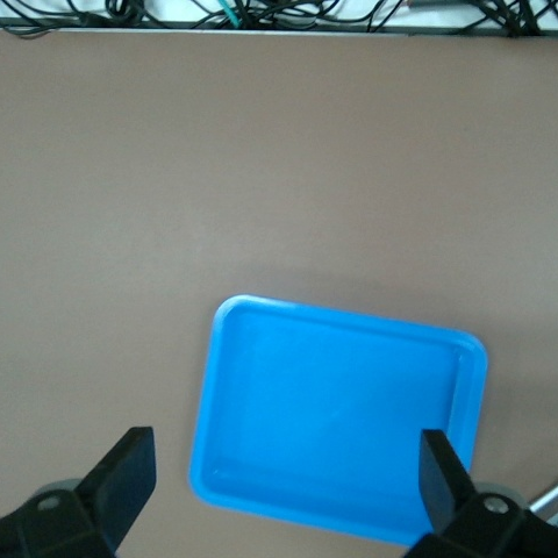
How far off is the blue tray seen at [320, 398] from the hand's fingertips? Measure in m. -> around 0.420 m
